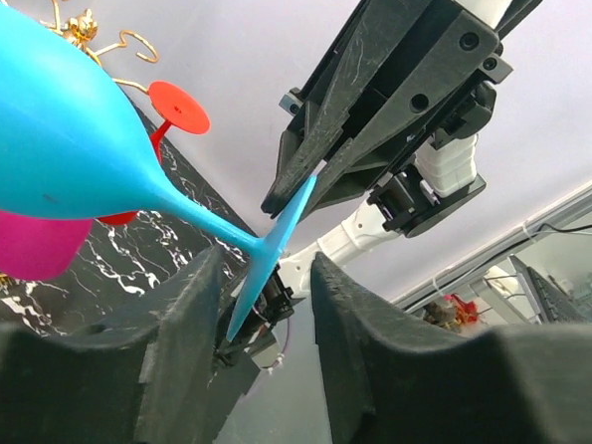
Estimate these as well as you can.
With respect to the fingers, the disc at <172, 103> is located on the left.
